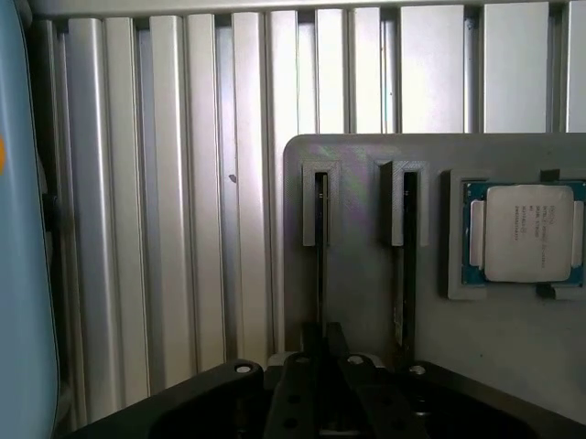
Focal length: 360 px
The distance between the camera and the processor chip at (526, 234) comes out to 15.3 cm.
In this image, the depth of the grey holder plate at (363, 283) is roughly 16.9 cm.
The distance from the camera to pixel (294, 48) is 17.4 cm.
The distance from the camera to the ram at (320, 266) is 16.6 cm.
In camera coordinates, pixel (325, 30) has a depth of 17.3 cm.
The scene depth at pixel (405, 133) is 16.8 cm.
